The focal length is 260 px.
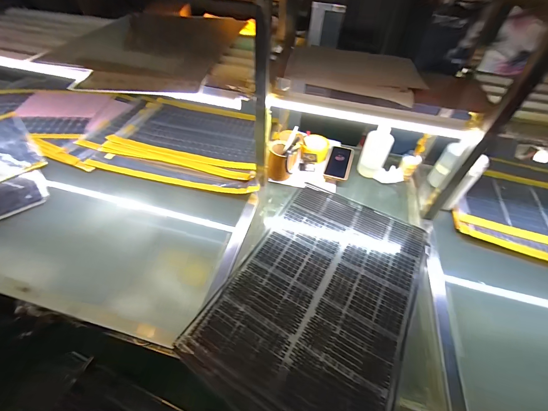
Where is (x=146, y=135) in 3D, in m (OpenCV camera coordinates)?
(-0.481, -0.264, 0.979)

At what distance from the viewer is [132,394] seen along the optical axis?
0.992 meters

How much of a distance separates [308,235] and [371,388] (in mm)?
352

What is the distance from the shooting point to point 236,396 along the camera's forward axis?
464mm

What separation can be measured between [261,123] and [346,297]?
468mm

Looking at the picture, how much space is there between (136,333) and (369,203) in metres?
0.761

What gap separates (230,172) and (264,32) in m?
0.429

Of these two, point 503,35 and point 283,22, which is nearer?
point 283,22

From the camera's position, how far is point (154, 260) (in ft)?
2.410

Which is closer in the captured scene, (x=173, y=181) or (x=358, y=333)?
(x=358, y=333)

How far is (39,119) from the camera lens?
99.8 cm

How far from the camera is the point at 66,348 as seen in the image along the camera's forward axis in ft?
3.216

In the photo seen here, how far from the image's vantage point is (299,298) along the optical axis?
588mm

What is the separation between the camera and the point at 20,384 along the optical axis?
2.988 ft

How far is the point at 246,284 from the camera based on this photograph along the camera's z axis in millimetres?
606

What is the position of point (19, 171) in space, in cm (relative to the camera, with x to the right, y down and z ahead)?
(-80.7, -10.7, 82.4)

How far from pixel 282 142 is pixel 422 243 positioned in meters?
0.493

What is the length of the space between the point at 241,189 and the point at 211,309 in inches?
14.03

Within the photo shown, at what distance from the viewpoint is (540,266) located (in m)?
0.817

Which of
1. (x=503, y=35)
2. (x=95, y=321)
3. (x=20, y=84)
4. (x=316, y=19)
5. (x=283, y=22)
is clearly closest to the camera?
(x=95, y=321)

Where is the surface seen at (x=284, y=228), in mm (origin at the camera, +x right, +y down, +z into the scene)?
(30, 62, 719)

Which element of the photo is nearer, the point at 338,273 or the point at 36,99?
the point at 338,273

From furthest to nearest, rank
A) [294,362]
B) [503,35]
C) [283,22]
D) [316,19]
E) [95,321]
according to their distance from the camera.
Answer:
[316,19]
[503,35]
[283,22]
[95,321]
[294,362]
